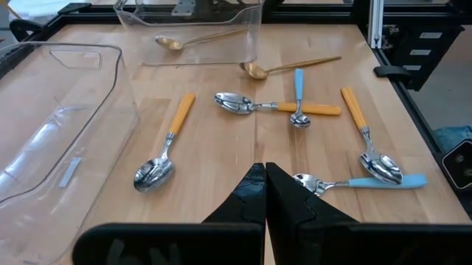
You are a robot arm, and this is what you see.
In the approach direction, what's the distance between the fingertips and the pale blue handle at (415,181) in centimetres? Tell me briefly.
=> Something like 14.5 cm.
Give the lateral move that would center the gripper on the pale blue handle at (415,181). Use centimetres. Reply in plain English.
=> For the pale blue handle at (415,181): 19.7 cm to the right.
Quick one: fingertip distance to the gold spoon at (259,73) in centimetres? Answer in a sentence.
=> It measures 33.8 cm.
